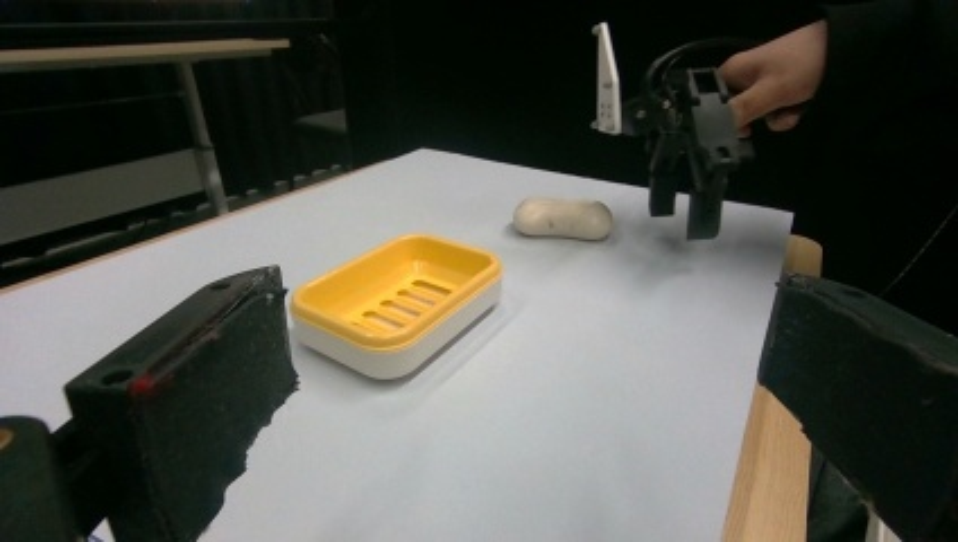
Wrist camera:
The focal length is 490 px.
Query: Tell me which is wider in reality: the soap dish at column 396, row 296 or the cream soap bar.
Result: the soap dish
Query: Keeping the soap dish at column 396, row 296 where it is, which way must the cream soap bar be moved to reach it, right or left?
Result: left
